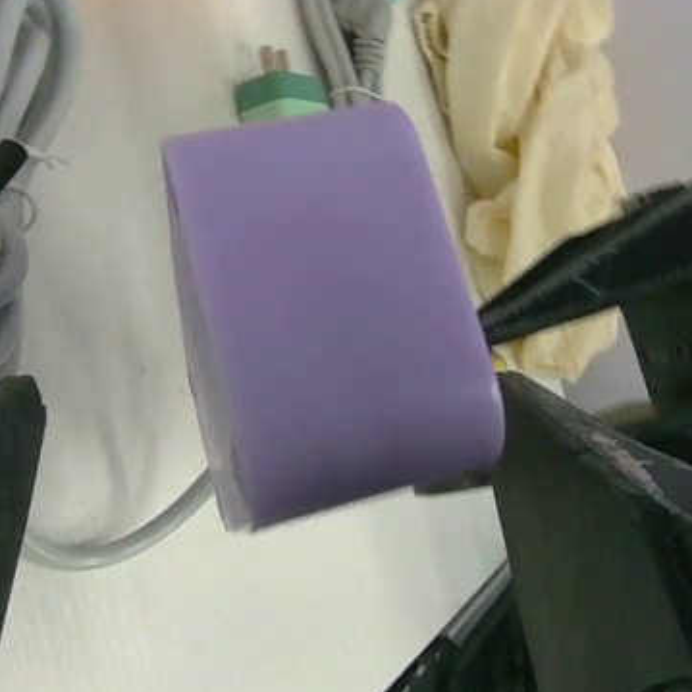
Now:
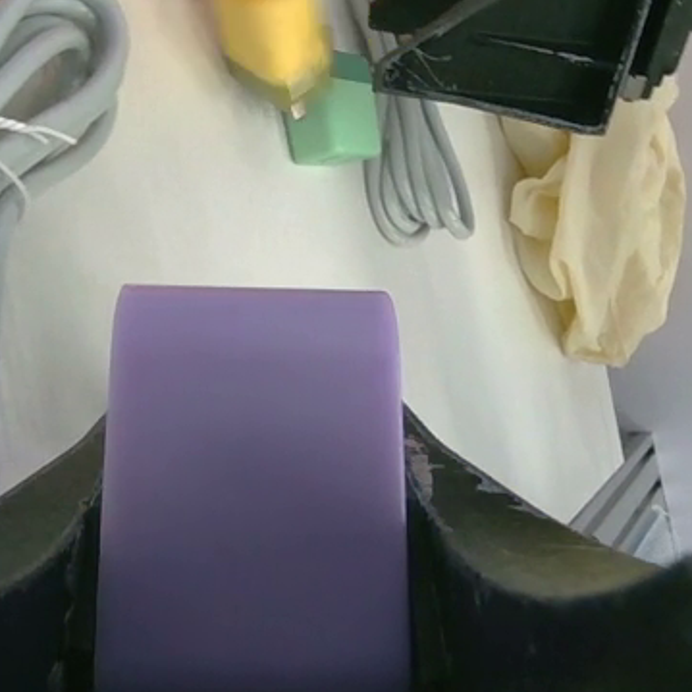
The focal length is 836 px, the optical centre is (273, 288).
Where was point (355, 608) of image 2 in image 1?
moved
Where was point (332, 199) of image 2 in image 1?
hidden
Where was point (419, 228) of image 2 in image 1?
hidden
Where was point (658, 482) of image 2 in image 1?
hidden
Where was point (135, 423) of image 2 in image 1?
moved
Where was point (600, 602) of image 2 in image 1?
on the gripper
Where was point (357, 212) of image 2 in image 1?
hidden
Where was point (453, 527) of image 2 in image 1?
on the gripper
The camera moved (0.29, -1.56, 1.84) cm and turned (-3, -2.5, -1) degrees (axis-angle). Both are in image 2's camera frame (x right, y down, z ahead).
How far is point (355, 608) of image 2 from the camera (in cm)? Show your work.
In image 1: it moved, so can't triangulate
Estimated depth ≈ 8.4 cm
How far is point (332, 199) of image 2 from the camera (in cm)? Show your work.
In image 1: hidden, so can't triangulate
Estimated depth ≈ 38.2 cm
